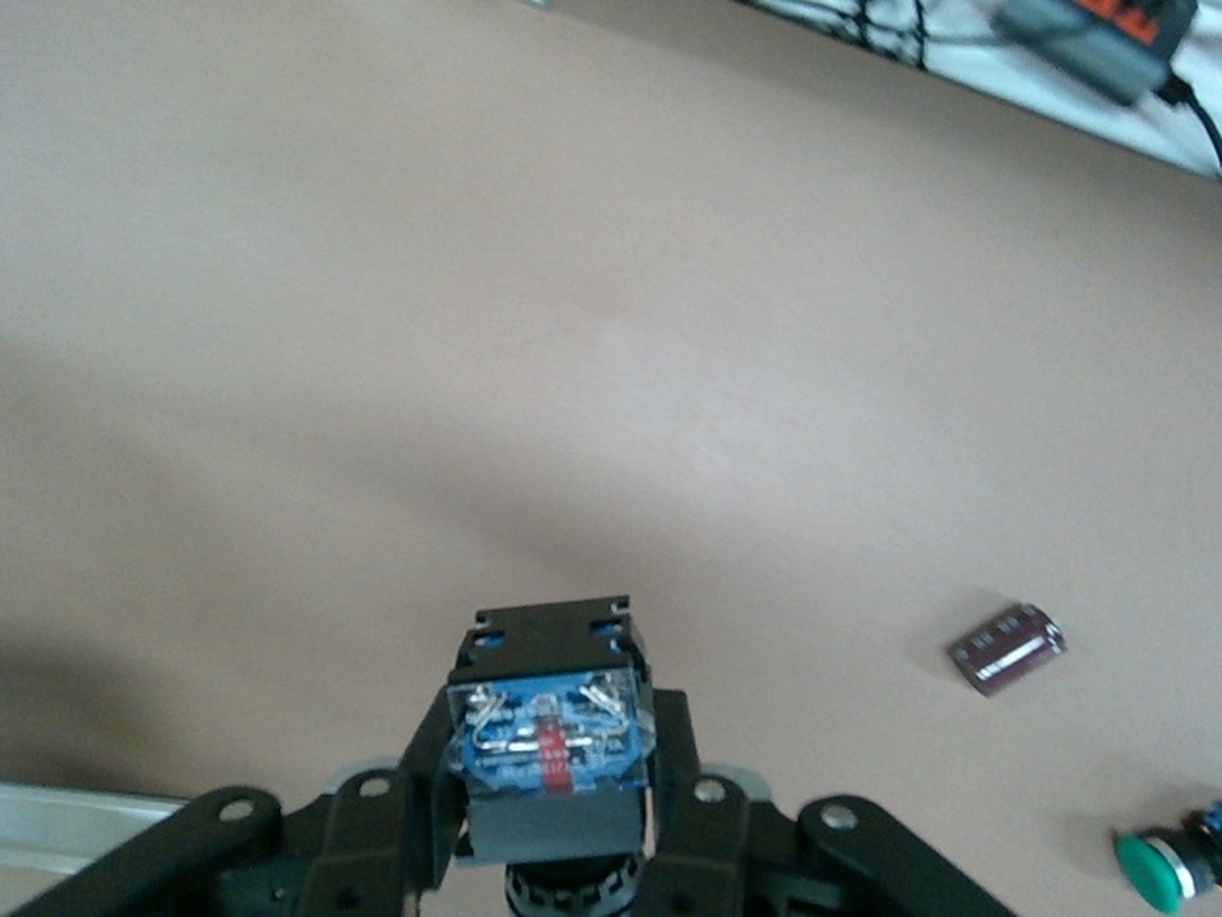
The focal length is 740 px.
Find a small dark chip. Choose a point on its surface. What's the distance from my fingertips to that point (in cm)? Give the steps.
Where the fingertips would meet: at (567, 730), depth ≈ 16.4 cm
Small dark chip: at (1016, 640), depth ≈ 39.8 cm
Ahead = object depth - fingertip depth = 39.8 - 16.4 = 23.4 cm
Right of the fingertips ≈ 22.8 cm
Down from the fingertips ≈ 3.8 cm
Straight-line distance = sqrt(ahead^2 + right^2 + down^2) = sqrt(23.4^2 + 22.8^2 + 3.8^2) = 32.9 cm
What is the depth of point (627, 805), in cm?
14.1
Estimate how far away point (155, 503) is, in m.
0.46
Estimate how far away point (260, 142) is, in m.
0.45
